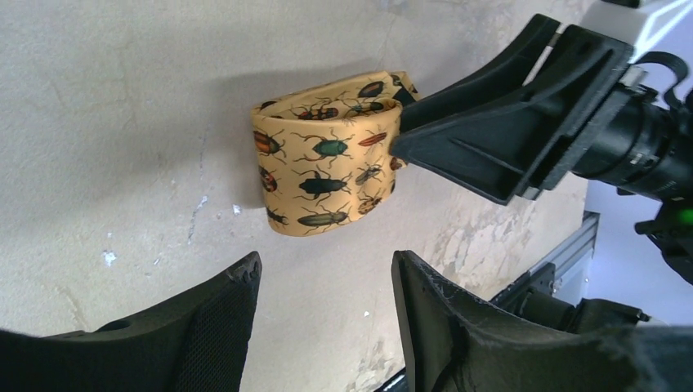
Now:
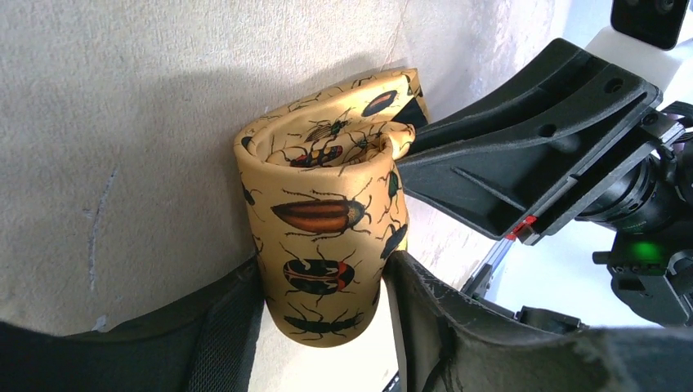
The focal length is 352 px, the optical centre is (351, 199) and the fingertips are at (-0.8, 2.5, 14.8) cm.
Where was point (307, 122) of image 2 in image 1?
[314, 98]
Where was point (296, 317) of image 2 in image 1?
[308, 215]
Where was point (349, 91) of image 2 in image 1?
[343, 80]
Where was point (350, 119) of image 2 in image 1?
[347, 98]
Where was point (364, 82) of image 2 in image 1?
[355, 76]
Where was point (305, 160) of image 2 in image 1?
[307, 116]
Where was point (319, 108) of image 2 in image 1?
[322, 90]
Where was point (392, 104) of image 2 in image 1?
[382, 91]
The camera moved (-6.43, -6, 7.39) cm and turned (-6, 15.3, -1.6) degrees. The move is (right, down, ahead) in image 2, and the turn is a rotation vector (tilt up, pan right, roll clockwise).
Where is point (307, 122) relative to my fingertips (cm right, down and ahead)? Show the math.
Match in image 1: (314, 98)
Lens distortion: small
Corrected for the turn = (314, 98) rotated by (6, -15.3, 1.6) degrees = (214, 45)
Shift in x = 214 - 307 = -93 px
Pixels from centre = 214 - 351 = -137 px
Depth = (focal length * move right - pixels from centre * move ahead) / shift = (352 * (-6.43) - (-137) * 7.39) / (-93) = (-2263.36 - (-1012.43)) / (-93) = -1250.93 / (-93) = 13.5 cm
Right of the camera = (x - centre x) * depth / focal length = (307 - 351) * 13.5 / 352 = -1.7 cm
Down from the camera = (y - centre y) * depth / focal length = (122 - 199) * 13.5 / 352 = -3.0 cm
Offset = (right, down, depth) - fingertips = (-1.7, -3.0, 13.5) - (-0.8, 2.5, 14.8) = (-0.9, -5.5, -1.3) cm
Between the fingers? no
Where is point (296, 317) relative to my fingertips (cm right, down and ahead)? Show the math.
Match in image 1: (308, 215)
Lens distortion: small
Corrected for the turn = (308, 215) rotated by (6, -15.3, 1.6) degrees = (207, 175)
Shift in y = 175 - 317 = -142 px
Pixels from centre = 175 - 199 = -24 px
Depth = (focal length * move down - pixels from centre * move ahead) / shift = (352 * (-6) - (-24) * 7.39) / (-142) = (-2112 - (-177.36)) / (-142) = -1934.64 / (-142) = 13.6 cm
Right of the camera = (x - centre x) * depth / focal length = (296 - 351) * 13.6 / 352 = -2.1 cm
Down from the camera = (y - centre y) * depth / focal length = (317 - 199) * 13.6 / 352 = 4.6 cm
Offset = (right, down, depth) - fingertips = (-2.1, 4.6, 13.6) - (-0.8, 2.5, 14.8) = (-1.3, 2.1, -1.2) cm
Between the fingers? yes
